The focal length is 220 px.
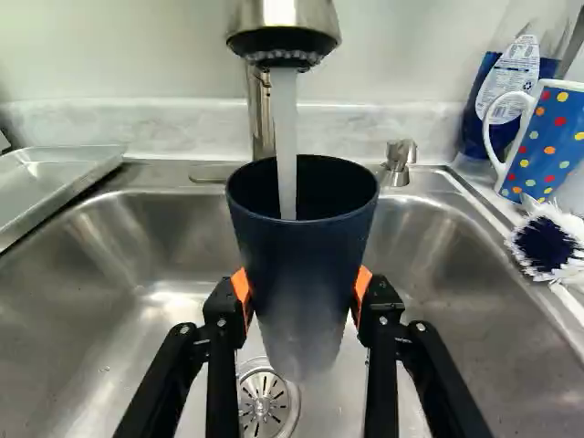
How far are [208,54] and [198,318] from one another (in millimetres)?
429

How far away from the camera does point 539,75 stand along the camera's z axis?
25.4cm

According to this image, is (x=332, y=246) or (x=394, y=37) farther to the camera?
(x=394, y=37)

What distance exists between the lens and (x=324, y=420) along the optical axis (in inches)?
11.37

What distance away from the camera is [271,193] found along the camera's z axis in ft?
0.439

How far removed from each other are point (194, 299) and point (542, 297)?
0.465 metres

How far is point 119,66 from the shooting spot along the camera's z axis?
33.9cm

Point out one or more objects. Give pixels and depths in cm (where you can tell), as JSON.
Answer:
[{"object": "scrub brush", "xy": [544, 245], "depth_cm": 19.1}, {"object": "soap bottle", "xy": [507, 87], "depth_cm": 27.7}, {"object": "faucet", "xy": [284, 28], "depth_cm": 7.5}, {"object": "dark blue cup", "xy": [303, 265], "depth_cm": 8.8}, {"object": "steel sink", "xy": [119, 273], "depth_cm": 34.1}, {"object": "dotted mug", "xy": [547, 137]}]

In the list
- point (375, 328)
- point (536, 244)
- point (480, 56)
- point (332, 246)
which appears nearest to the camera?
point (332, 246)

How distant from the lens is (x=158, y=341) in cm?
34.6

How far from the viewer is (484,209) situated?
285 mm

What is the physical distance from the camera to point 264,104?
0.257 meters

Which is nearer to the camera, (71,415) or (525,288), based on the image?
(525,288)

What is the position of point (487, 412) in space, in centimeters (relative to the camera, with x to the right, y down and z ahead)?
(19.2, 18.8, 21.5)

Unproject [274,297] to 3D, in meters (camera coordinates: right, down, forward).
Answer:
(-0.013, 0.032, 0.103)

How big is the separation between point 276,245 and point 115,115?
0.468 metres

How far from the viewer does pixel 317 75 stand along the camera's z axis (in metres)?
0.346

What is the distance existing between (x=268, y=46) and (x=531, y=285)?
0.942 ft
